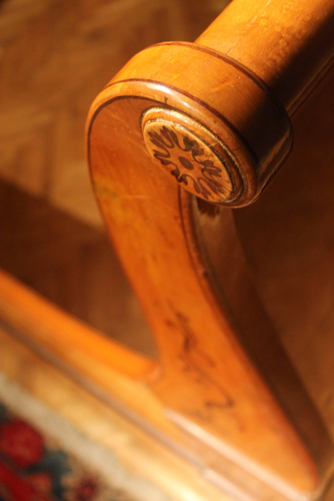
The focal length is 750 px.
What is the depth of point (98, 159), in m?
0.430
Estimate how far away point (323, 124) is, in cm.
40.8
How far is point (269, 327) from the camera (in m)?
0.515
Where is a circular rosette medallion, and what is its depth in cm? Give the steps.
Location: (191, 155)
Opposite edges: (144, 112), (236, 195)
Size in pixels = √((236 - 144)² + (195 - 112)²) = 124 px
Actual size ≈ 5.8 cm
Distance = focal length · actual size / size in pixels = 750 · 5.8 / 124 = 35.1 cm
